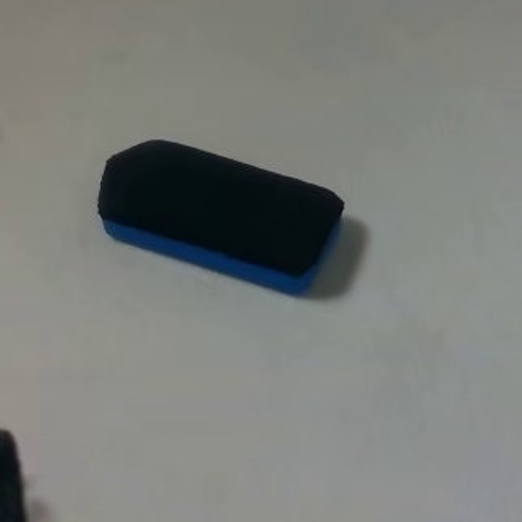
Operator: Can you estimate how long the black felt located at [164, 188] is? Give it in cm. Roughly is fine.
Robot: 12
